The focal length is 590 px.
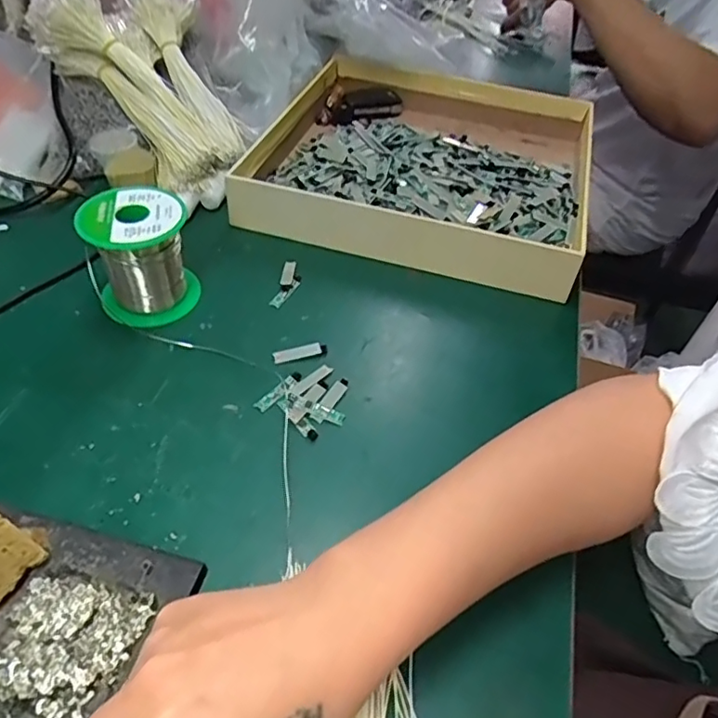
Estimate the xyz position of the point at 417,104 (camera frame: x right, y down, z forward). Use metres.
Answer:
(0.060, -0.262, 0.606)

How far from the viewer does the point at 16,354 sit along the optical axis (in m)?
0.38

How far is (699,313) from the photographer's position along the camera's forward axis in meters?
1.05

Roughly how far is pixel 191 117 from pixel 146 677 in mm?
430

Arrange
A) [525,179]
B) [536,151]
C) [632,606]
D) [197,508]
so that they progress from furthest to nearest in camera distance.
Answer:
[536,151], [525,179], [632,606], [197,508]

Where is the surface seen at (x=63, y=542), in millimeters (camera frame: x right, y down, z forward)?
(-144, 90, 288)

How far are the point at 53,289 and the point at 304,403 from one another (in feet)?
0.68

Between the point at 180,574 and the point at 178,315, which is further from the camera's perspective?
the point at 178,315

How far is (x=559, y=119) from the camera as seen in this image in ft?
1.87

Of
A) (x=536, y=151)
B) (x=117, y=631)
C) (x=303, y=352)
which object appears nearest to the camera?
(x=117, y=631)

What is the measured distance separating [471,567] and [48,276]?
1.163 ft

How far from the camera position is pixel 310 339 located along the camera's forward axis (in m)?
0.41

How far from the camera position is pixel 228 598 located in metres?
0.24

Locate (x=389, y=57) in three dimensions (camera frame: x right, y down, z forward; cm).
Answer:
(2.9, -28.9, 56.4)

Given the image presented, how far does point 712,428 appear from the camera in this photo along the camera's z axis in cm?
26.9

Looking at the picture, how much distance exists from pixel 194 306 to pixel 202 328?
25 millimetres

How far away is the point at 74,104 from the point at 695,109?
0.58 metres

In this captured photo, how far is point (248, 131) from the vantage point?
498 millimetres

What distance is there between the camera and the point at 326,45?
0.61 meters

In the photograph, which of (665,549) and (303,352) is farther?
(303,352)

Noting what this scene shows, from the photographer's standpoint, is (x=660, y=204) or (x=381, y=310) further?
(x=660, y=204)

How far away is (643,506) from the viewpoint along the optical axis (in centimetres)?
27.8

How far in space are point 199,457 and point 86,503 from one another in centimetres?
6.2
